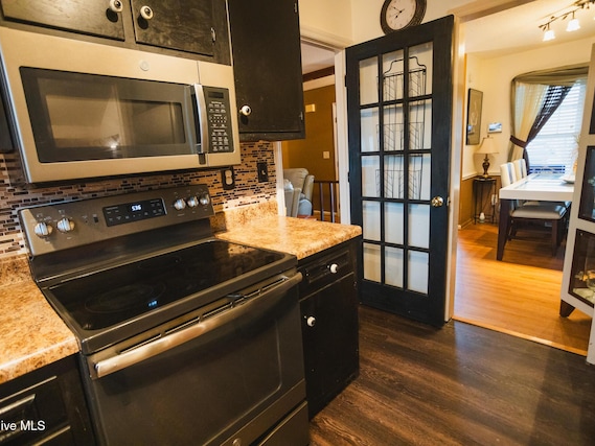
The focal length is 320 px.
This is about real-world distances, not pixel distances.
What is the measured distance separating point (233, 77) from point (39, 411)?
1203 mm

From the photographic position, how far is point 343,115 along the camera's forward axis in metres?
2.53

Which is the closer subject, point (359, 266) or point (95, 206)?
point (95, 206)

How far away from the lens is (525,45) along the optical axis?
4519mm

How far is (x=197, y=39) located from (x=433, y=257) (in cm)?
194

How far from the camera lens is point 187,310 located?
0.89 metres

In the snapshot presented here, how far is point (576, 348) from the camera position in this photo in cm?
203

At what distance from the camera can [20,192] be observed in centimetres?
107

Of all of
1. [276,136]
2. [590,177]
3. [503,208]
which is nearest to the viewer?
[276,136]

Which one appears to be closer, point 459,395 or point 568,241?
point 459,395

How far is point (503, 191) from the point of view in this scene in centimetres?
349

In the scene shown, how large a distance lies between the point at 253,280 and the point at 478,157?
5553mm

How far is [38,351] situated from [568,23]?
17.5 ft

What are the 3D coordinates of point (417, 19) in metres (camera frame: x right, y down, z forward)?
(0.78, -1.32, 2.10)

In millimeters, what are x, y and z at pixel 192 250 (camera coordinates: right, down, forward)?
(-456, 118, 1368)

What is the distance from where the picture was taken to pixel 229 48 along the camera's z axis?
1247mm

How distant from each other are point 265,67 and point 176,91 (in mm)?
474

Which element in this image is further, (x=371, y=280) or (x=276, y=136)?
(x=371, y=280)

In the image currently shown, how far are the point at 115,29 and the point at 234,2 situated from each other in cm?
52

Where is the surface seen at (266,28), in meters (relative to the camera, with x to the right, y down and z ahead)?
(-0.14, -0.85, 1.38)

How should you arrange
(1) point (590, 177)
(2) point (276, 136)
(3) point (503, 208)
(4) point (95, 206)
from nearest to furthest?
(4) point (95, 206)
(2) point (276, 136)
(1) point (590, 177)
(3) point (503, 208)

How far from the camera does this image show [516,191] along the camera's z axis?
3431 millimetres

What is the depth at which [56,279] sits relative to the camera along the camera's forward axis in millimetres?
1067
